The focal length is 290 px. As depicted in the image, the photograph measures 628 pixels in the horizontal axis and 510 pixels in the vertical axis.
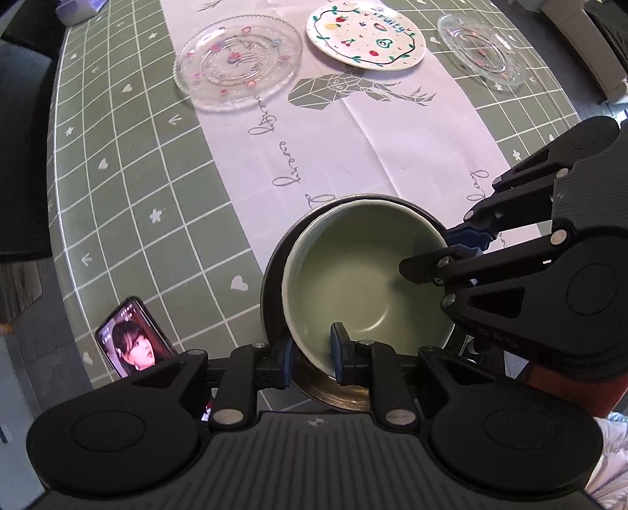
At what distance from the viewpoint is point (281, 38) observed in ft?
0.914

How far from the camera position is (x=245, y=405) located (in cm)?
6.4

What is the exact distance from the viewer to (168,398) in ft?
0.201

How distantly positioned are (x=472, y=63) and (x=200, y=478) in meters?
0.463

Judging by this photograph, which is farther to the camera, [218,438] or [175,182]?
[175,182]

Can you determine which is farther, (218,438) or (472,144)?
(472,144)

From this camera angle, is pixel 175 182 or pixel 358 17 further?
pixel 358 17

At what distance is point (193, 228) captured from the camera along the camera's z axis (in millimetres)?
255

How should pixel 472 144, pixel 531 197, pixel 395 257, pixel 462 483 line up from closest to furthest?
1. pixel 462 483
2. pixel 531 197
3. pixel 395 257
4. pixel 472 144

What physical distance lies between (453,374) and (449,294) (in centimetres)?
4.4

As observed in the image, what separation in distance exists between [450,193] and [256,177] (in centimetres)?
19.1

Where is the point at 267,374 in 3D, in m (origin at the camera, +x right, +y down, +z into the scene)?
(-0.017, 0.042, 0.102)

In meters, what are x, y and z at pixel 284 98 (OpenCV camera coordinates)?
(-0.032, -0.170, 0.270)

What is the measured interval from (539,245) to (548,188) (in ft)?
0.120

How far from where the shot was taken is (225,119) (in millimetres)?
266

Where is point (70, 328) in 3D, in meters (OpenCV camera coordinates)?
(-0.273, 0.075, 0.236)

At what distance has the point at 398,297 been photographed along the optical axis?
17.3 cm

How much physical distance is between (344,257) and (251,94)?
222 millimetres

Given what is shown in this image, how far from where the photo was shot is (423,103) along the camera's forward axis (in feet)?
0.909

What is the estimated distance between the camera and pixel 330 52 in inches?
10.42

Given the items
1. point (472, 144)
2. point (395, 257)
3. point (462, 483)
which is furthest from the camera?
point (472, 144)

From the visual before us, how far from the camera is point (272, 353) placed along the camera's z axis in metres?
0.113

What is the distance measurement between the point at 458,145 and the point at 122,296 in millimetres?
384
